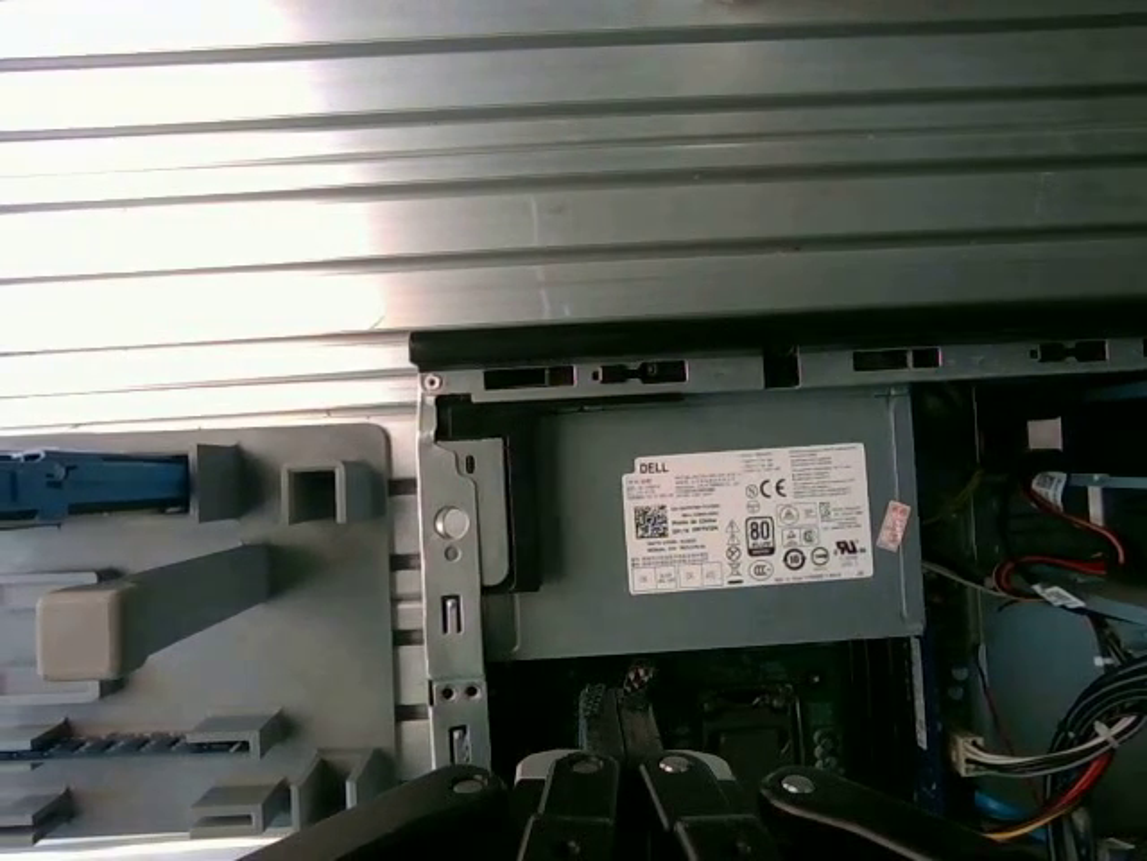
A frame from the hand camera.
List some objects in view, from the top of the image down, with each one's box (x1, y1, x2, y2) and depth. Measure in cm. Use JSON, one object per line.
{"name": "grey metal power supply", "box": [484, 387, 923, 660], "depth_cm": 22.0}
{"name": "wire bundle", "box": [991, 479, 1127, 599], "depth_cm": 33.5}
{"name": "wire bundle", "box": [962, 651, 1147, 857], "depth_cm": 31.2}

